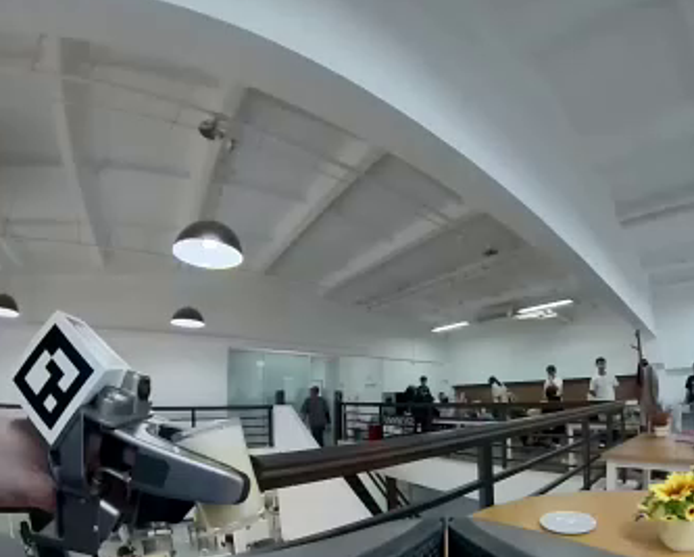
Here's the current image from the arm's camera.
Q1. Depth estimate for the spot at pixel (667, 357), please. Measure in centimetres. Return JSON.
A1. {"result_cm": 393.5}

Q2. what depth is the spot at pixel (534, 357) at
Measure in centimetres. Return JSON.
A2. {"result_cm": 570.7}

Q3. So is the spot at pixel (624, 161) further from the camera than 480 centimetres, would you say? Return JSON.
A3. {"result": false}

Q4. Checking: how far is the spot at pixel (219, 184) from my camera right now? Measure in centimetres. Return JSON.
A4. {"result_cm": 449.7}

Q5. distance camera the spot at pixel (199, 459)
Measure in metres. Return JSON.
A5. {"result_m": 0.195}

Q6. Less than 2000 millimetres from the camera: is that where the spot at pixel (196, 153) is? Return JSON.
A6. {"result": false}

